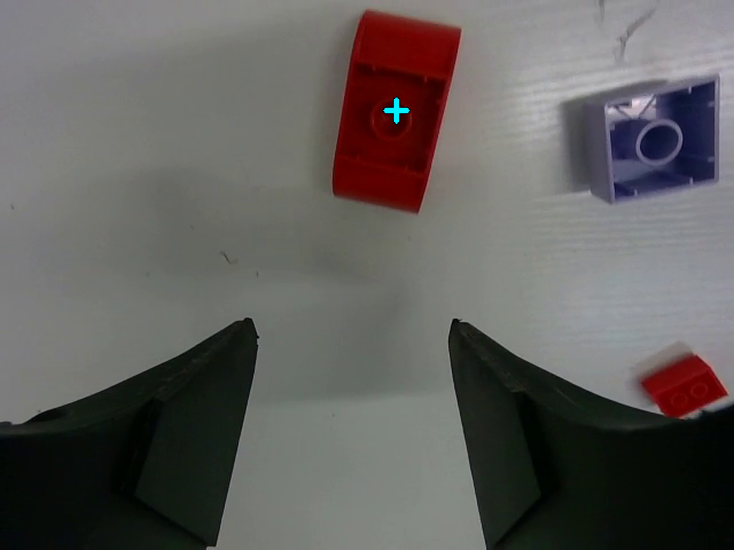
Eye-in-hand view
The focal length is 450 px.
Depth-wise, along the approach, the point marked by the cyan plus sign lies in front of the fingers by 2.0 in.
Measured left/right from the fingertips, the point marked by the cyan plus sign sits 0.6 in to the right.
